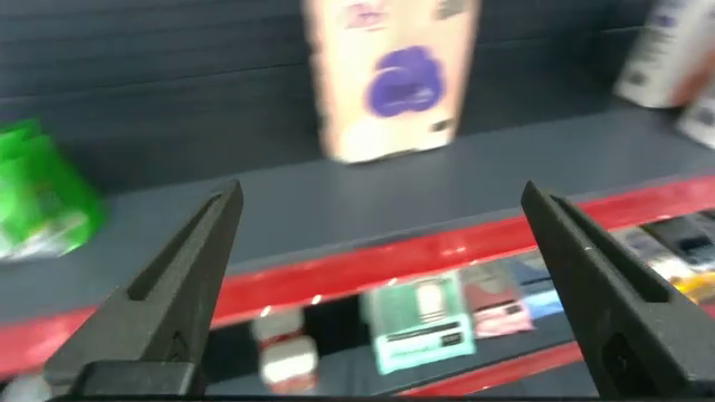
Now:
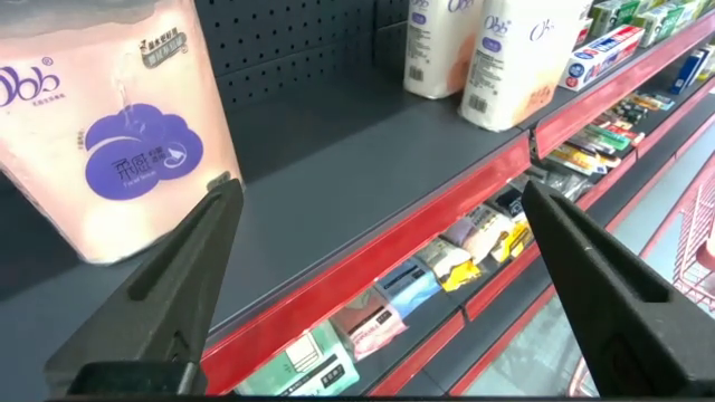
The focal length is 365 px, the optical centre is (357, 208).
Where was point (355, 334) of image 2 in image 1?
[481, 313]
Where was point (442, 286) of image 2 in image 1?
hidden
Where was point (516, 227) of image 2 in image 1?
[696, 278]
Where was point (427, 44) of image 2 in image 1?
[666, 49]
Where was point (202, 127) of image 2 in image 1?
[452, 77]
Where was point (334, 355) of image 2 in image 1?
[458, 322]
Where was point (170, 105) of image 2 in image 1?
[441, 52]
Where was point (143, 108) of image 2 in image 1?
[422, 50]
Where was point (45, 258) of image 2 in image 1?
[303, 149]
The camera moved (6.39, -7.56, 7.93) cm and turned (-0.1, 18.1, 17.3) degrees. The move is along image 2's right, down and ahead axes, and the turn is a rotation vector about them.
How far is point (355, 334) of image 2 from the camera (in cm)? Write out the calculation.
Same point in image 1: (481, 313)
Lens distortion: small
With the camera's turn undone = (481, 313) rotated by (0.1, -18.1, -17.3) degrees = (386, 283)
Disparity in y = 283 − 334 = -51 px
Pixels from centre = 283 − 208 = 75 px
Depth = (focal length × move down − pixels from centre × move ahead) ÷ disparity = (365 × (-7.56) − 75 × 7.93) ÷ (-51) = (-2759.4 − 594.75) ÷ (-51) = -3354.15 ÷ (-51) = 65.8 cm
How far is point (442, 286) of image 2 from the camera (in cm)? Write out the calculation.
Same point in image 1: hidden, so can't triangulate
Depth by eye ≈ 77.9 cm
